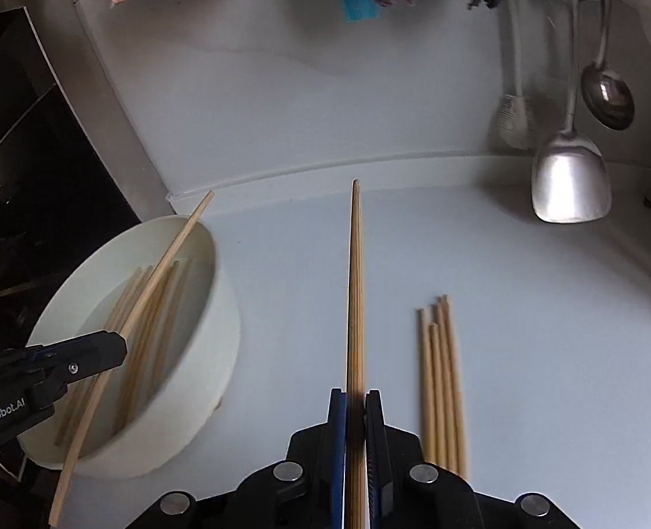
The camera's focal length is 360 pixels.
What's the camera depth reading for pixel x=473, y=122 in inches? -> roughly 14.2 inches
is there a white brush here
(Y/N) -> Y
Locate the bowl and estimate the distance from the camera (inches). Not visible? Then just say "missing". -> x=212, y=355, 9.9 inches
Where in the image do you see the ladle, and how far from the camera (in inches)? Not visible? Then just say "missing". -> x=607, y=94, 9.0 inches
